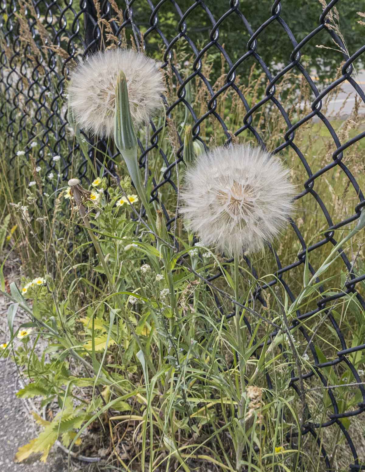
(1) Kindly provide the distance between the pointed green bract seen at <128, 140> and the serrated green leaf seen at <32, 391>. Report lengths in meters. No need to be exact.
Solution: About 0.30 meters apart.
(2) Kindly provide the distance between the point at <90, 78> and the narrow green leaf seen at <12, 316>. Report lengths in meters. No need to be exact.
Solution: About 0.24 meters apart.
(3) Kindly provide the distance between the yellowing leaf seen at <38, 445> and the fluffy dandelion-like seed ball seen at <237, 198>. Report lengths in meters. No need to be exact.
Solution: About 0.35 meters apart.
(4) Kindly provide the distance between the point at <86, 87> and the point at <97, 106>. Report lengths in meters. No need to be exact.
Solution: About 0.02 meters apart.
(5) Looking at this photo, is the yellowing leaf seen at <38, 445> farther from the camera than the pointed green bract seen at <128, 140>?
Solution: Yes
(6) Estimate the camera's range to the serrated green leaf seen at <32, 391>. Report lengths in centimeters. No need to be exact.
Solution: I'd estimate 68 centimeters.
